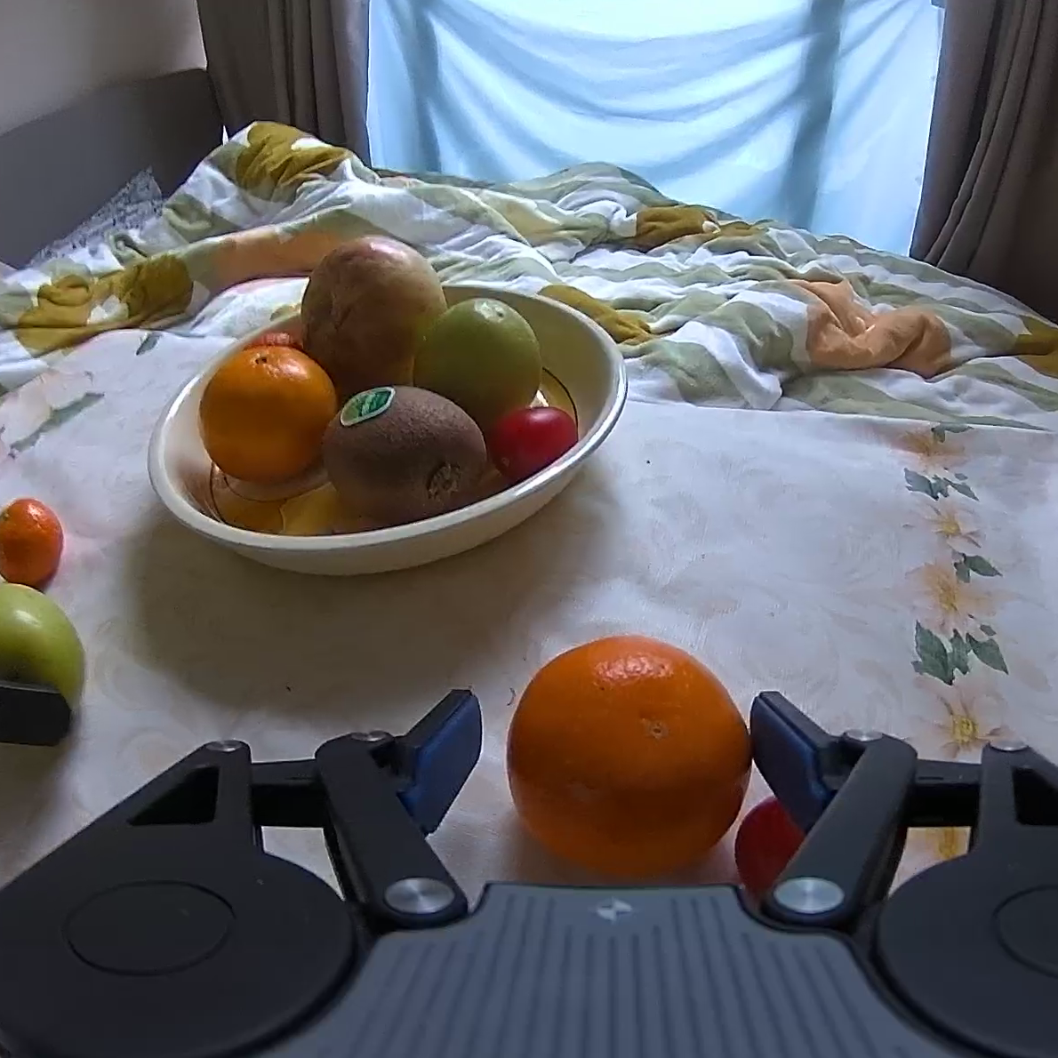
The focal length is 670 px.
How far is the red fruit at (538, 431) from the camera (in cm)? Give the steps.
Real size ≈ 3.2 cm
Endpoints: (493, 461), (567, 413)
Size in pixels = √((567 - 493)² + (461 - 413)²) = 88 px
Depth = focal length · real size / size in pixels = 670 · 3.2 / 88 = 24.4 cm
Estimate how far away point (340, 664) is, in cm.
18.9
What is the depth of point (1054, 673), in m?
0.189
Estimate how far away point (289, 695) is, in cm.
17.9
